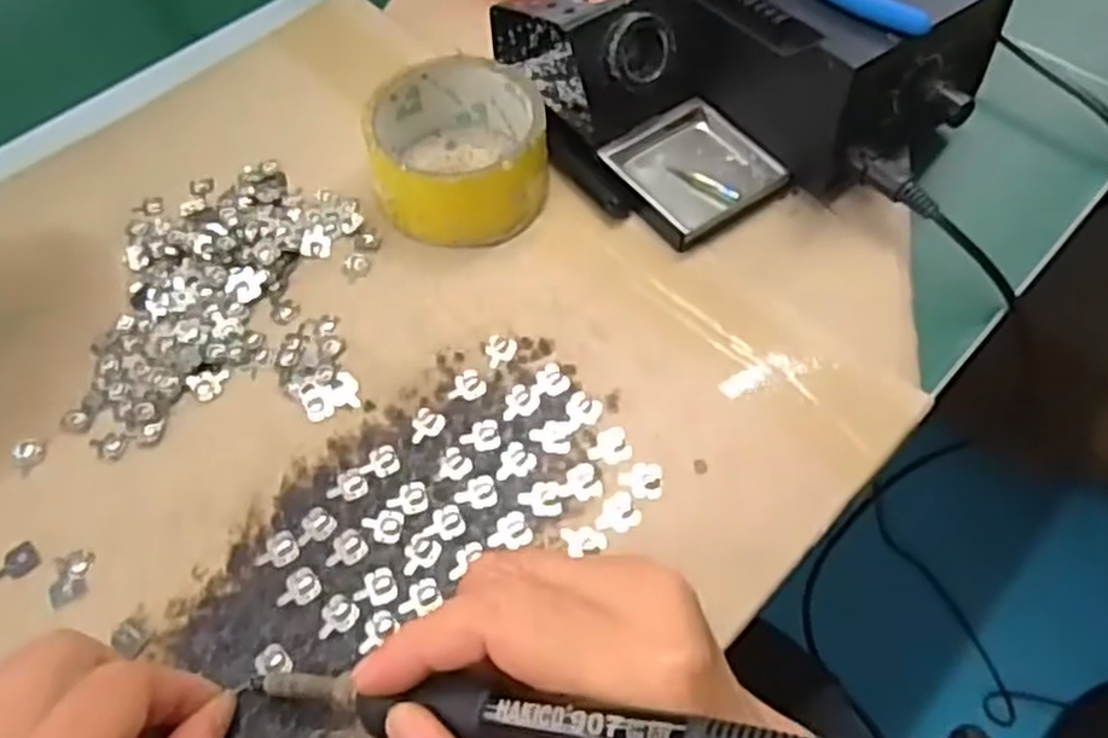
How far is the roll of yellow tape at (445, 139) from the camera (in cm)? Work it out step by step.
Opposite edges: (457, 53), (457, 248)
Physical size ≈ 9.6 cm
Size in pixels = 248 − 53 = 195 px
Focal length ≈ 870 px
Distance = focal length × physical size / size in pixels = 870 × 9.6 / 195 = 42.8 cm
